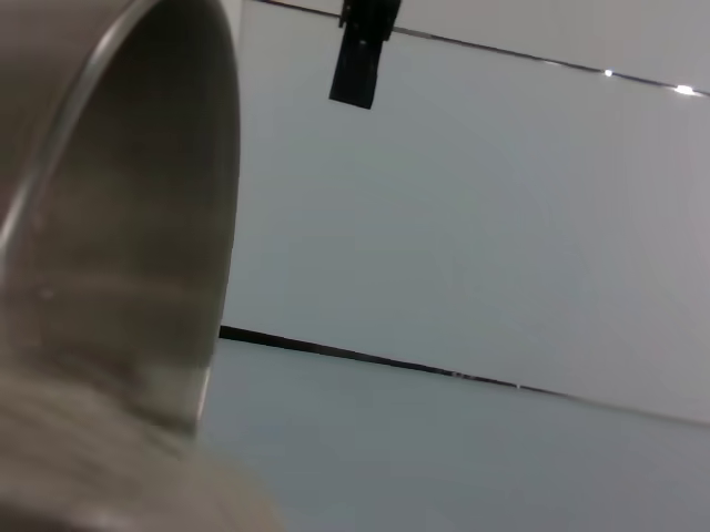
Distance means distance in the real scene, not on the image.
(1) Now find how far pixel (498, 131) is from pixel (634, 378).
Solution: Roughly 39.4 cm.
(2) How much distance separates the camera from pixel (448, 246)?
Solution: Roughly 84.1 cm.
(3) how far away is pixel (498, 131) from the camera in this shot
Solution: Roughly 78.2 cm.
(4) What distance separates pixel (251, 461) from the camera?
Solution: Roughly 68.9 cm.
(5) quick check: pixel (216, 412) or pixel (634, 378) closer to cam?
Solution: Pixel (216, 412).
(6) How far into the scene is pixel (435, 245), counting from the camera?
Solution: Roughly 84.1 cm.
